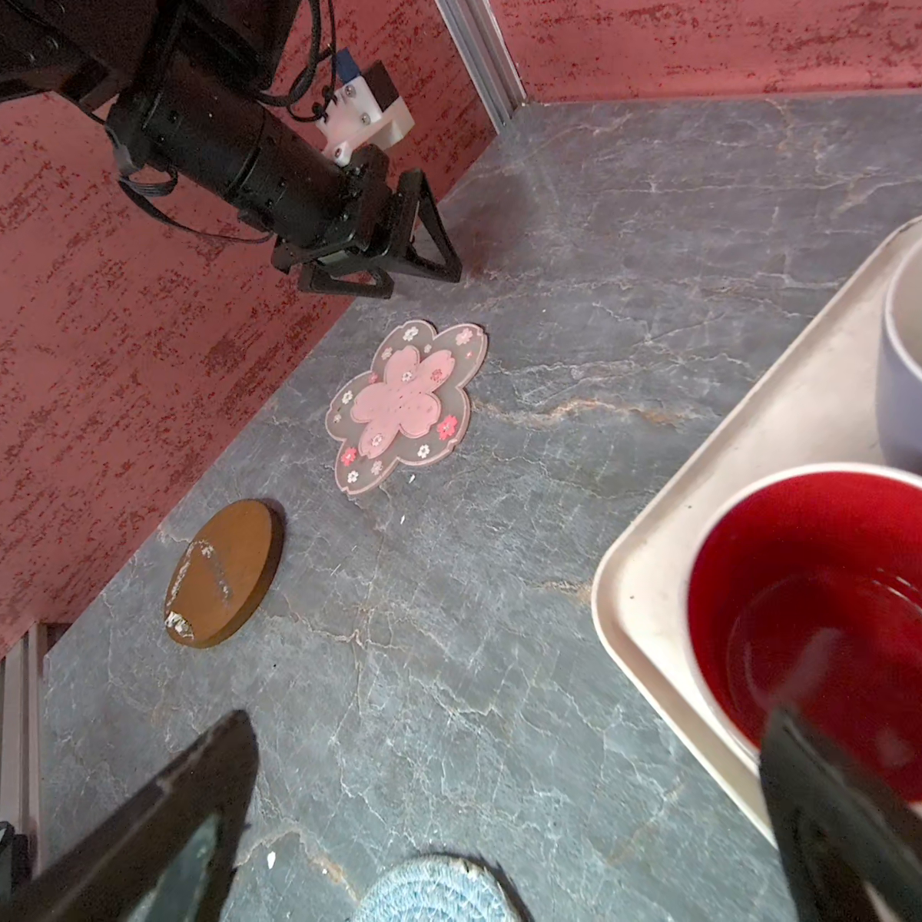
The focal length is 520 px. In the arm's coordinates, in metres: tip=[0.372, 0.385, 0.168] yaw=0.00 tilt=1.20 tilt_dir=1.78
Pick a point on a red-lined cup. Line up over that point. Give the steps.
Red-lined cup: at (875, 609)
Spot straight below the gripper: (683, 818)
Error right in the image ≈ 0.086 m
Error up in the image ≈ 0.054 m
Image right, in the arm's axes = (cos(yaw), sin(yaw)) = (cos(0.00), sin(0.00)) = (1.000, 0.000)
Image up, in the arm's axes = (-sin(yaw), cos(yaw)) = (0.000, 1.000)
Move = error right × image right + error up × image up = 0.086 × (1.000, 0.000) + 0.054 × (0.000, 1.000) = (0.086, 0.054) m
Goal = tip + move = (0.372, 0.385) + (0.086, 0.054) = (0.458, 0.439) m
Distance to move = √(0.086² + 0.054²) = 0.102 m
Lined up already (within 0.02 m)? 0.102 ≥ 0.02, so no
